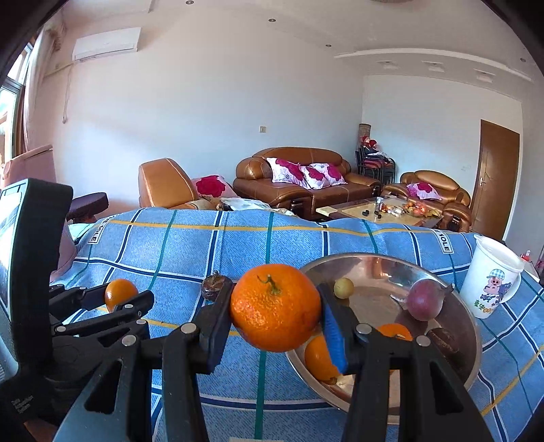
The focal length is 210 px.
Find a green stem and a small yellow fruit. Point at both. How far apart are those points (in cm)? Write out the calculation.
Green stem: pixel (274, 287), depth: about 9.7 cm
Small yellow fruit: pixel (343, 288), depth: about 23.8 cm
Offset across the image: about 9.4 cm
Depth offset = 23.8 - 9.7 = 14.1 cm
Total distance = sqrt(offset across the image^2 + depth offset^2) = sqrt(9.4^2 + 14.1^2) = 16.9 cm
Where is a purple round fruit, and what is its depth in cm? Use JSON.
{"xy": [425, 299], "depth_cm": 18.6}
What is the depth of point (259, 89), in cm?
234.3
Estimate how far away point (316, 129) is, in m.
3.15
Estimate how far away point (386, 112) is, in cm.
331.7
